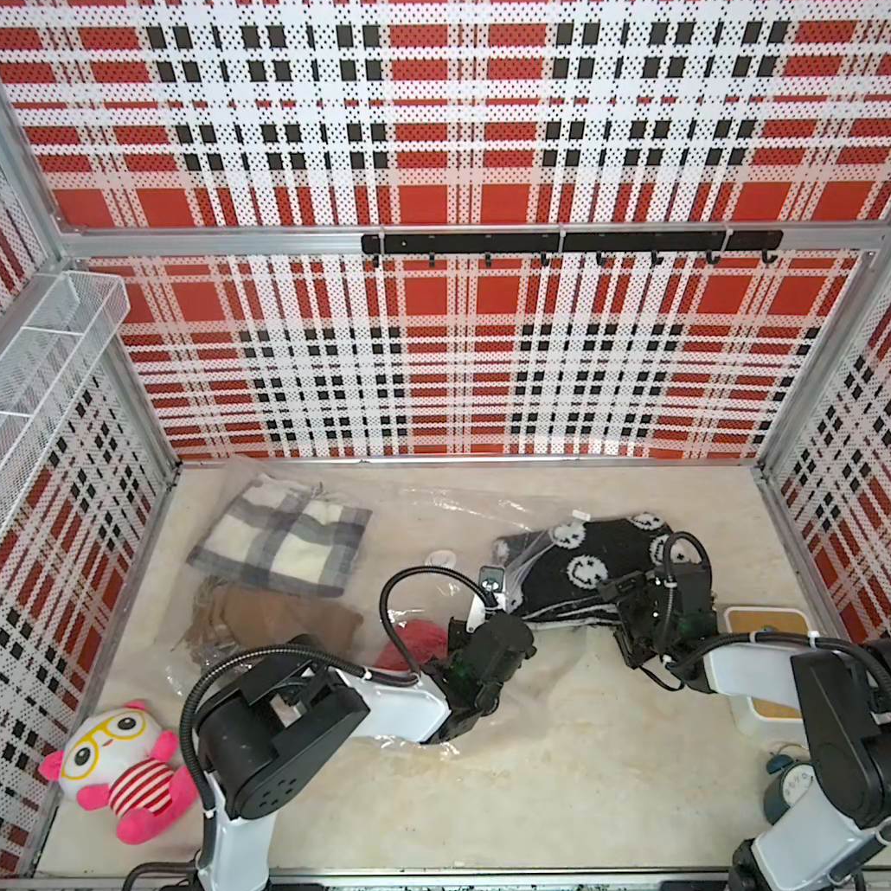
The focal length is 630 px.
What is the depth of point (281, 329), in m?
1.056
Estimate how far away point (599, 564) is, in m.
1.008
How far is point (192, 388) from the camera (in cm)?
114.6
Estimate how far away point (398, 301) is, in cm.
102.0
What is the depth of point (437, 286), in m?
0.994
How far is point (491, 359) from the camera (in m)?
1.119
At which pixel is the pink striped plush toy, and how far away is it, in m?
(118, 760), 0.790 m
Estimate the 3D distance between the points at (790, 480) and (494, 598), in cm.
76.1
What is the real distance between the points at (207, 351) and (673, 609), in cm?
85.2
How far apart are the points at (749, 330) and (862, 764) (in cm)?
80.2
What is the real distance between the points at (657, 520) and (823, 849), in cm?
57.6
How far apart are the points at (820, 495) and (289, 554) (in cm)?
93.1
